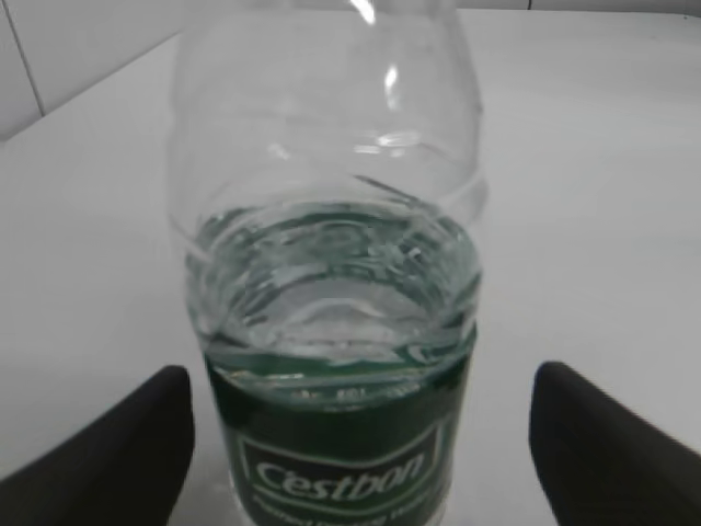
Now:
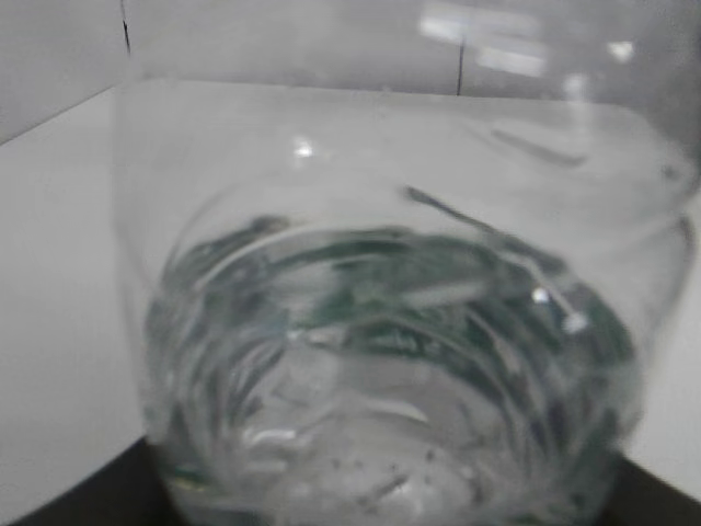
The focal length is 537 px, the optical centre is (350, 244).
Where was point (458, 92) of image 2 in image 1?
[529, 8]
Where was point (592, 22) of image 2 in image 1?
out of view
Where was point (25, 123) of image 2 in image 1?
[156, 39]
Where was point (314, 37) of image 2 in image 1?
out of view
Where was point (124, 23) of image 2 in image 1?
out of view
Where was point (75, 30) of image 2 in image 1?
out of view
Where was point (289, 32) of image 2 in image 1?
out of view
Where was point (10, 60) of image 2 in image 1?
out of view
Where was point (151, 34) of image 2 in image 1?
out of view
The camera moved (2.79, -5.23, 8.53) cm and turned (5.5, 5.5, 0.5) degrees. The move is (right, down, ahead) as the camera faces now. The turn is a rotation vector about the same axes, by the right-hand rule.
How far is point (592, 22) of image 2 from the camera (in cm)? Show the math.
Match in image 1: out of view, so can't triangulate
Estimated depth ≈ 63.2 cm
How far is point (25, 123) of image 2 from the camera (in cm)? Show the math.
Match in image 1: (156, 39)
Lens distortion: small
With the camera's turn undone = (156, 39) rotated by (-5.5, -5.5, -0.5) degrees = (101, 91)
Disparity in x = 101 - 25 = 76 px
Pixels from centre = 101 - 350 = -249 px
Depth = (focal length × move right - pixels from centre × move ahead) / disparity = (537 × 2.79 - (-249) × 8.53) / 76 = (1498.23 - (-2123.97)) / 76 = 3622.2 / 76 = 47.7 cm
